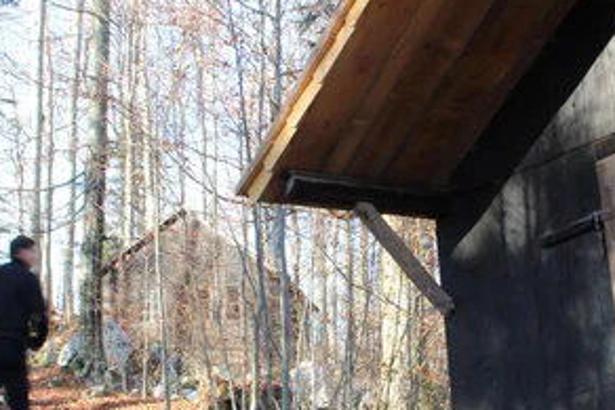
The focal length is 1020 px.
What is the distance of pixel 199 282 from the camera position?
1760cm

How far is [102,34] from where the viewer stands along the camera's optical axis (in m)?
19.6

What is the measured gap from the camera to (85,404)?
56.9 feet

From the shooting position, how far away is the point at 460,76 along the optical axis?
258 inches

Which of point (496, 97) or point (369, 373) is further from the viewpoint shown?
point (369, 373)

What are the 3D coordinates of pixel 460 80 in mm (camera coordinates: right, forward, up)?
(987, 6582, 800)

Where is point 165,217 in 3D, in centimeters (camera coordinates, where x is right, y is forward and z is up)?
(-272, 2006, -25)

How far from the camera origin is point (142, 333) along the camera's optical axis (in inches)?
818

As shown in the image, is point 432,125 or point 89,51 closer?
point 432,125

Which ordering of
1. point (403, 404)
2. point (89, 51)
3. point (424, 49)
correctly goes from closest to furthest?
1. point (424, 49)
2. point (403, 404)
3. point (89, 51)

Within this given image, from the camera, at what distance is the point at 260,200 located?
6907 millimetres

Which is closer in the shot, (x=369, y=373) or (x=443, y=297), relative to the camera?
(x=443, y=297)

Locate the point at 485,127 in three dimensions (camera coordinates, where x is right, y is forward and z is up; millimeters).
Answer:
(1206, 6884, 527)

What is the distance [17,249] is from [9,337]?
0.64 meters

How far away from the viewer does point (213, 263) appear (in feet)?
59.7

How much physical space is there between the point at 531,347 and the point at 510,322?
247mm

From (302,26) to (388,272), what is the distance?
3.41m

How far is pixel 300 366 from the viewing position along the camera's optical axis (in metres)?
14.3

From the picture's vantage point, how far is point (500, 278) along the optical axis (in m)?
6.64

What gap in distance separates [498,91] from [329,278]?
859 centimetres

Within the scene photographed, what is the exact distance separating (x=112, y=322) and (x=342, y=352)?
7.46 metres

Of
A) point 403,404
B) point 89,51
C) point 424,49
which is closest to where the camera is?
point 424,49

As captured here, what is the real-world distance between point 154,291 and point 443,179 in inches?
545
